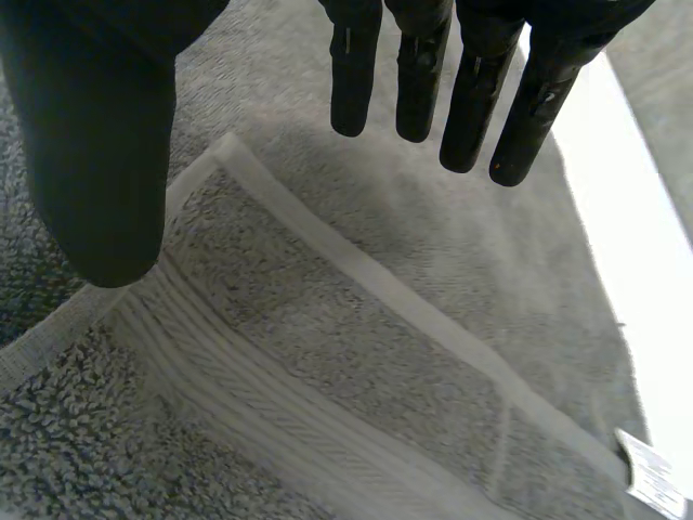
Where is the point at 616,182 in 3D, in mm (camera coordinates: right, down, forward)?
(314, -85, 484)

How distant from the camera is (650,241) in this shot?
481mm

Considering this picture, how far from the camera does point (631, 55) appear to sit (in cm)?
57.7

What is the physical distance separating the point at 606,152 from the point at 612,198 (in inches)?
2.67

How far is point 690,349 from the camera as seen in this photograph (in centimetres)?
44.7

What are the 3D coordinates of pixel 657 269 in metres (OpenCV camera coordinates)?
(0.348, 0.014, 0.467)

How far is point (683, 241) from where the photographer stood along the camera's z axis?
0.532 metres

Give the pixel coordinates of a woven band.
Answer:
(284, 397)

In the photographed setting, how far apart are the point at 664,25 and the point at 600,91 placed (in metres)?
0.120

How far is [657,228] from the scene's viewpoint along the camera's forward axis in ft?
1.649

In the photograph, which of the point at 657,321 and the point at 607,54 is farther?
the point at 607,54

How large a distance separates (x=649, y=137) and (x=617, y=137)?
0.080m

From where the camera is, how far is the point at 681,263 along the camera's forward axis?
507 mm

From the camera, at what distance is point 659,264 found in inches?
18.68

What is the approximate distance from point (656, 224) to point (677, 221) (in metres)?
0.064

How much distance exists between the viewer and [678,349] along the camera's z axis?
432 mm
